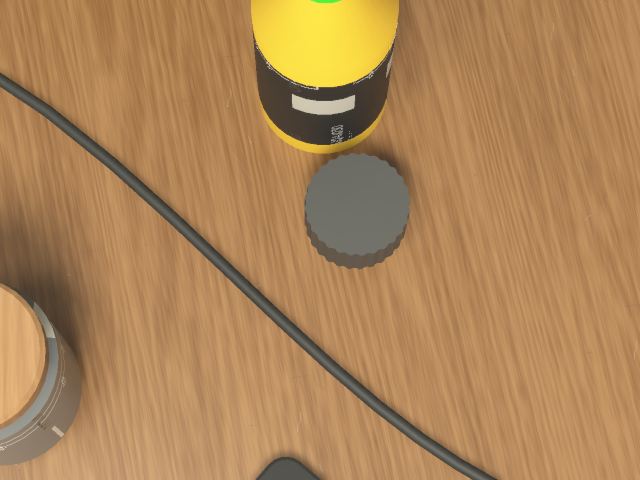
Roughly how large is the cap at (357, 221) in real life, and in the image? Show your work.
True size ≈ 5.4 cm
Edge pixels: (357, 154), (357, 267)
Apparent size = 267 − 154 = 113 px
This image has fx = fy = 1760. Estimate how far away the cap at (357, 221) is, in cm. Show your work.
Depth = focal length × true size ÷ apparent size = 1760 × 5.4 ÷ 113 = 84.1 cm
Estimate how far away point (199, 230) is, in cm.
85.1
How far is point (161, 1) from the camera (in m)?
0.877
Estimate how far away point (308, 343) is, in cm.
83.2
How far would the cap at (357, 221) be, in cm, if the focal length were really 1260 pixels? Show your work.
Depth = focal length × true size ÷ apparent size = 1260 × 5.4 ÷ 113 = 60.2 cm
